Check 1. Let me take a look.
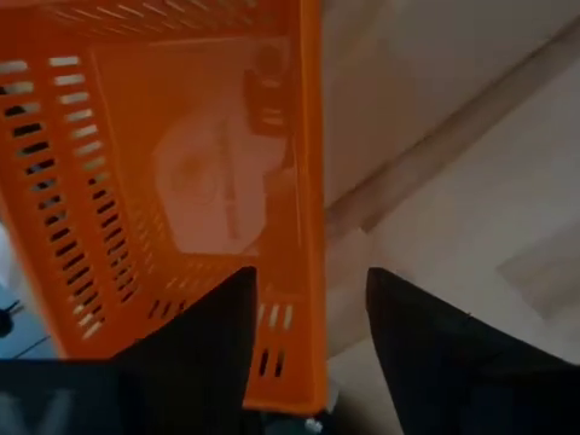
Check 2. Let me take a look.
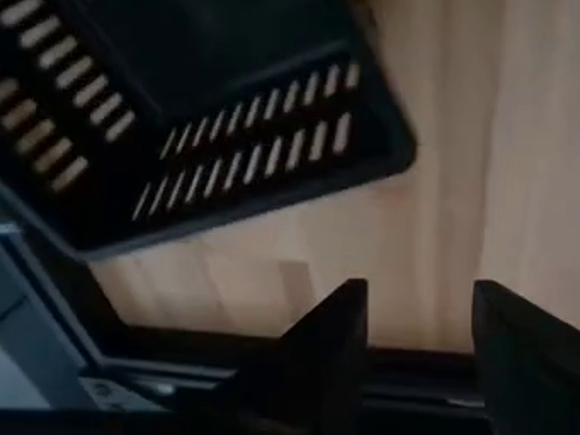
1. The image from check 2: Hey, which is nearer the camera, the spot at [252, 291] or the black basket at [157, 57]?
black basket at [157, 57]
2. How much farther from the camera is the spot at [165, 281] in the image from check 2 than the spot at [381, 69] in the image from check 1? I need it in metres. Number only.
0.115
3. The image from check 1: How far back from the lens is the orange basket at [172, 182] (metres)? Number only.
0.189
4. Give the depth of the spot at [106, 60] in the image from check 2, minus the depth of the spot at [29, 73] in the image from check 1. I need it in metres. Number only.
0.034
